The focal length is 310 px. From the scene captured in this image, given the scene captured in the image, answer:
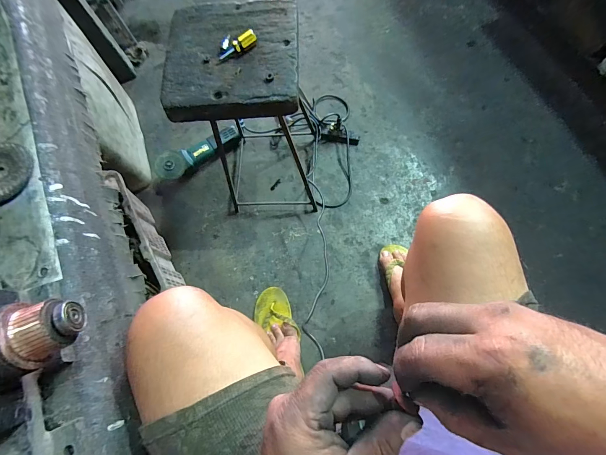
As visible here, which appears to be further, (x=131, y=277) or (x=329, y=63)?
(x=329, y=63)

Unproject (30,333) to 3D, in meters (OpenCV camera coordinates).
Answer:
(-0.239, 0.093, 0.274)

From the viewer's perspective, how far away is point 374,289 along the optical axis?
898 mm

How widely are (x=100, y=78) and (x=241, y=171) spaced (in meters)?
0.449

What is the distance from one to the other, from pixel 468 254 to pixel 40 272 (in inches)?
21.05

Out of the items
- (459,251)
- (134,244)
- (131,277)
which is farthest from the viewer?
(134,244)

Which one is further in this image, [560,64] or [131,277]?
[560,64]

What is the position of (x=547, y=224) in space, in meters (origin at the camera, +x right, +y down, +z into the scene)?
(0.734, -0.008, 0.941)

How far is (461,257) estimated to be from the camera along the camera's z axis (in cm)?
39.4

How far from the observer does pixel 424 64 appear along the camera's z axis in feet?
3.735

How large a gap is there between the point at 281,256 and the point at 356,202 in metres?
0.288

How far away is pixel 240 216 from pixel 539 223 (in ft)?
3.007

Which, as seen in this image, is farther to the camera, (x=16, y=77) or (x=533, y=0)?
(x=533, y=0)

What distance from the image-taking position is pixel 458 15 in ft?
3.907

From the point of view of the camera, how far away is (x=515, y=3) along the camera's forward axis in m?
1.161

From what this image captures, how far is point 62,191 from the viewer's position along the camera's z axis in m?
0.439

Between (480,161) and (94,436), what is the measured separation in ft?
3.723

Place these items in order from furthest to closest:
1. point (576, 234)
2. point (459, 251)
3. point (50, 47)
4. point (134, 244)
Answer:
1. point (576, 234)
2. point (134, 244)
3. point (50, 47)
4. point (459, 251)

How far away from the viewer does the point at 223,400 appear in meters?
0.330

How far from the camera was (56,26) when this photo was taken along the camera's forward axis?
0.652 metres

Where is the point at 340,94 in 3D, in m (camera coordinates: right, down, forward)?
(0.133, -0.468, 1.102)

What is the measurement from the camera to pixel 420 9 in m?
1.204

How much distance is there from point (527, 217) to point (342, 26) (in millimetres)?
944
